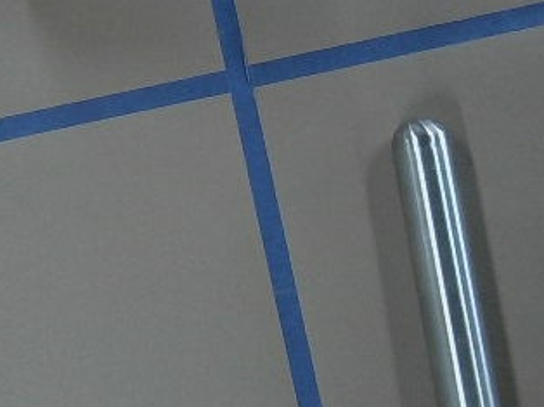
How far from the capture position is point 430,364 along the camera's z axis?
34.5 centimetres

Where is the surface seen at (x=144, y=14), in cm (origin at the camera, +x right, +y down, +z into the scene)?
(-5.5, -8.1, 34.2)

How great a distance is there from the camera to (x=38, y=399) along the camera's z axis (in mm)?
344

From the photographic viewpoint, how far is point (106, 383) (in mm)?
345

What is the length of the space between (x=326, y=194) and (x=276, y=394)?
88mm

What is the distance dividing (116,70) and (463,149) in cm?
15.3

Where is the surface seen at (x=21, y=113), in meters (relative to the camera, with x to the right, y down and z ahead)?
(-0.107, -0.039, 0.341)

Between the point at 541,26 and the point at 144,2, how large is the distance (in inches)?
6.74

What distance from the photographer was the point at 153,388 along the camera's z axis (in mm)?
346

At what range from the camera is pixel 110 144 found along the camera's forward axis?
1.124 feet

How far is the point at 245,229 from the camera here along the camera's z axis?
1.135 ft

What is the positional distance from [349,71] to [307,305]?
102 mm

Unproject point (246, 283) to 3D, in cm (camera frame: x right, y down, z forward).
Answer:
(-1.1, 3.4, 34.7)

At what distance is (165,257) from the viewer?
0.345 metres

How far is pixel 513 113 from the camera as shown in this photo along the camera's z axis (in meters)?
0.350

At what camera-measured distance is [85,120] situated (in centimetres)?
34.2

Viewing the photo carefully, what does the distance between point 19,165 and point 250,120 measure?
0.101 m

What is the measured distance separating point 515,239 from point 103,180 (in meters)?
0.178
